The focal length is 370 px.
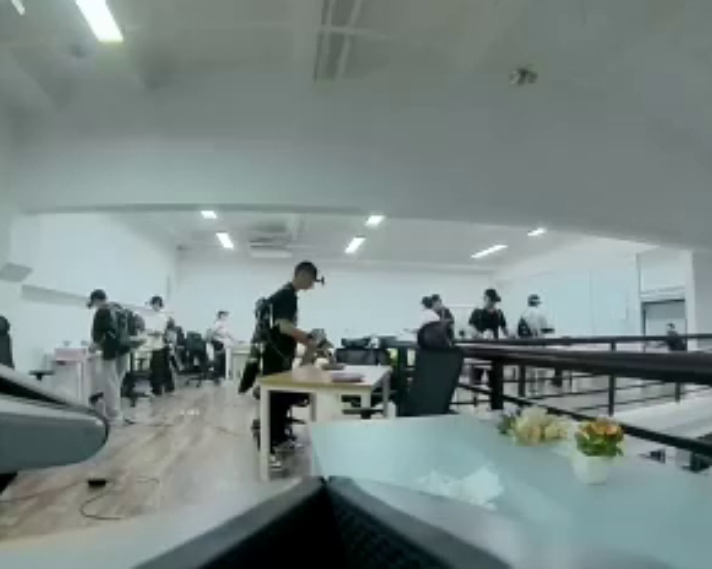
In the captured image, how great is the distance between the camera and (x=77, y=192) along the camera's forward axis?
279.5 cm

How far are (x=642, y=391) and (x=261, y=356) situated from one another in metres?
4.53

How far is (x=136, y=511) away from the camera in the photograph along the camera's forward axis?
70.43 inches

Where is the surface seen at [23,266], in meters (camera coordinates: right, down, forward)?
(-3.223, -0.213, 2.839)

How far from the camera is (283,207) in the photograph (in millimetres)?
3106

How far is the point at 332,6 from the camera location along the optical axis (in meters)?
2.34

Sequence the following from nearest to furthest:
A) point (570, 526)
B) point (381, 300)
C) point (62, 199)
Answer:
point (570, 526) < point (62, 199) < point (381, 300)

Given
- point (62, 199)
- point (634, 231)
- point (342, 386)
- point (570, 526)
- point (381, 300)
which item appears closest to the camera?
point (570, 526)

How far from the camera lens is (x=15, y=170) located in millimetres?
2659

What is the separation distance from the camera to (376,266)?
5238mm

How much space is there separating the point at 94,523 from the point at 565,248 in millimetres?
6072

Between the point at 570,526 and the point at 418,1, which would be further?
the point at 418,1

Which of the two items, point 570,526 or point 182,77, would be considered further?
point 182,77

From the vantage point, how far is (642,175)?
3.54 metres

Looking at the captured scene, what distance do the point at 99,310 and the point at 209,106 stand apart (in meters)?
2.55

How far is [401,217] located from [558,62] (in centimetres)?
203.6

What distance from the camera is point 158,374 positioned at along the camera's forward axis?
505.2 cm

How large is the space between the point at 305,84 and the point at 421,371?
105.31 inches

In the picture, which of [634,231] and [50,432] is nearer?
[50,432]

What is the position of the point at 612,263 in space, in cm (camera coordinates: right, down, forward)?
(377.4, -33.3, 489.8)

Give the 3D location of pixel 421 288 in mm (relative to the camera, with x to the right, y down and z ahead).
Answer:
(934, 50, 5282)

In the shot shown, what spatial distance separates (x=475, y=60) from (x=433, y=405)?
295.7 cm

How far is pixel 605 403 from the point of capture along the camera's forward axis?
3.72 meters
